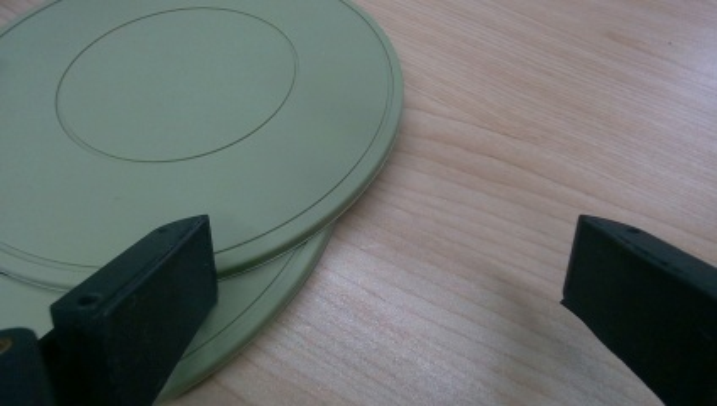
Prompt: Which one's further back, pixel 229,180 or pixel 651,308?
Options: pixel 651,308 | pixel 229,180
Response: pixel 229,180

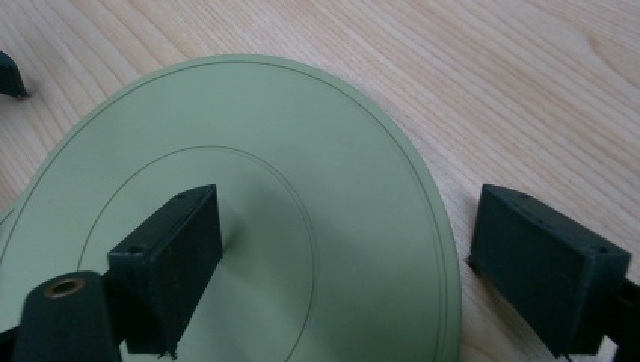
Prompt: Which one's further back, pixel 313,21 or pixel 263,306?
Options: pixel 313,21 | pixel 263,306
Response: pixel 313,21

